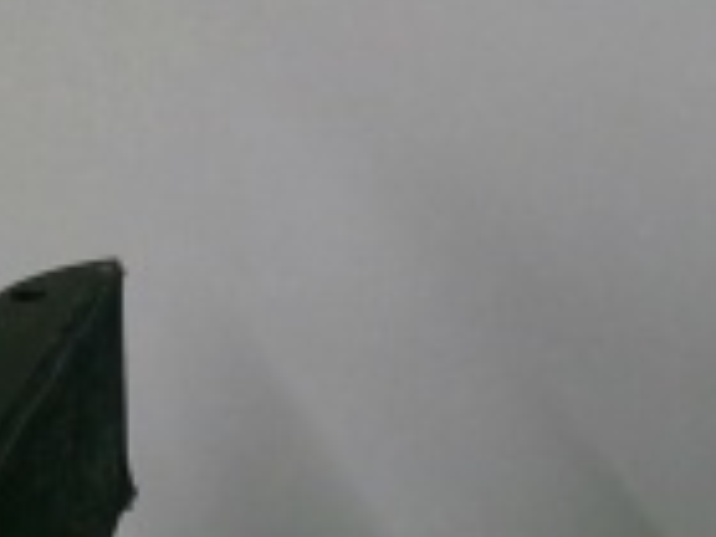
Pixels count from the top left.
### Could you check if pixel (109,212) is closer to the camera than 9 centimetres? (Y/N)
N

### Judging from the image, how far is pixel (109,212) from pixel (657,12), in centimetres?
8.1 centimetres

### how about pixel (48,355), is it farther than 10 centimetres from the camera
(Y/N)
N

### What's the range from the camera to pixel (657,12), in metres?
0.157 metres

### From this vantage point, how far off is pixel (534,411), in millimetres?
127 millimetres

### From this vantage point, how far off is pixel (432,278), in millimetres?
138 millimetres

